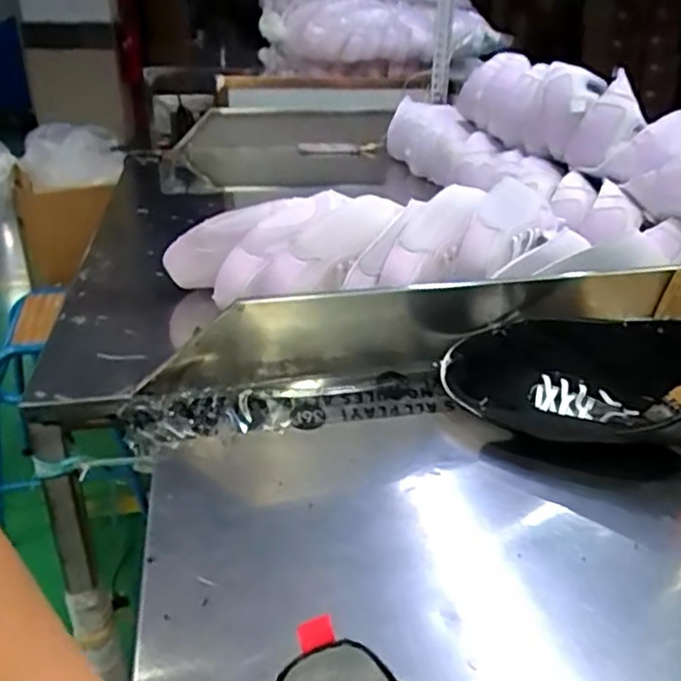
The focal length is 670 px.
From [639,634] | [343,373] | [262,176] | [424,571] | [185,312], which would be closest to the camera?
[639,634]

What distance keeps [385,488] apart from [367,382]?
0.15 metres

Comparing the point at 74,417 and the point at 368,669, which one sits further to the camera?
the point at 74,417

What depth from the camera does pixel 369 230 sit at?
77.1 centimetres

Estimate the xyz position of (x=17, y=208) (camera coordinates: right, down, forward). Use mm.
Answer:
(-1082, -441, 2257)

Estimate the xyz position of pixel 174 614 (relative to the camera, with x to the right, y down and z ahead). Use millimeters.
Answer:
(-107, 176, 436)

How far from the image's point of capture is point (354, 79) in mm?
1883

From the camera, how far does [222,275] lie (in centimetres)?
76.5

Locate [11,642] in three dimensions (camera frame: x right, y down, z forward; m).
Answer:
(-0.134, 0.123, 0.278)

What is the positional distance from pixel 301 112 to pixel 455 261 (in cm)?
125.6

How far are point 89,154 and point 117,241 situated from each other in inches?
51.17

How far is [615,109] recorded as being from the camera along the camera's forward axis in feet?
2.83

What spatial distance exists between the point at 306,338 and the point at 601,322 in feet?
0.95

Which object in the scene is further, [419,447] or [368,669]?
[419,447]

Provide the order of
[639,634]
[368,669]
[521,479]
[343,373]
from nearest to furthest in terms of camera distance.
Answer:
1. [368,669]
2. [639,634]
3. [521,479]
4. [343,373]

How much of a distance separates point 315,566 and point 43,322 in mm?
1477

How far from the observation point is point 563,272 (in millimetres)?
690

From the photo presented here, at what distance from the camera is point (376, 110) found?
5.849ft

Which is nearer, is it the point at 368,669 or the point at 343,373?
the point at 368,669

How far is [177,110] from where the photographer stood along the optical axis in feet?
5.86

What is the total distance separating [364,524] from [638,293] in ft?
1.30

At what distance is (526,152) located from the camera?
1.04 meters

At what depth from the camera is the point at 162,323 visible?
2.731 feet
